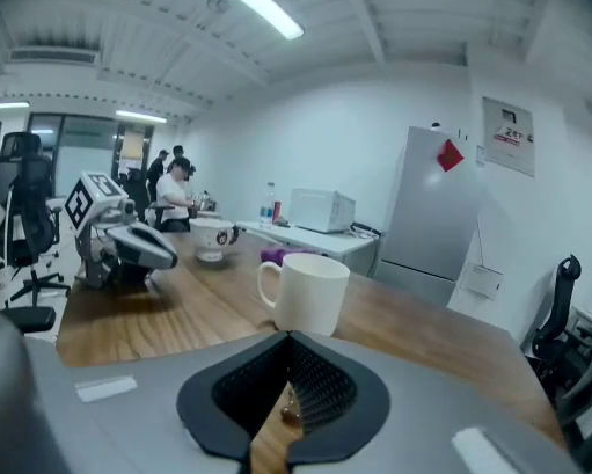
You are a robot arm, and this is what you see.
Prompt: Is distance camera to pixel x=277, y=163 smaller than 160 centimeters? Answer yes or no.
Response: No

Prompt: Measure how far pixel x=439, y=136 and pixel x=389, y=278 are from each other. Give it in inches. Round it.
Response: 35 inches

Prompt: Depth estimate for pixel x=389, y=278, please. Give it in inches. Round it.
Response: 38 inches

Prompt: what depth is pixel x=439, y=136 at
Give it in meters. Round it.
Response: 0.76 meters

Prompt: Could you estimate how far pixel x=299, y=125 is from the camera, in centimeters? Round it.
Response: 191 centimeters

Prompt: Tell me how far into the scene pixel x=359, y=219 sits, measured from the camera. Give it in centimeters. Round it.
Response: 159 centimeters

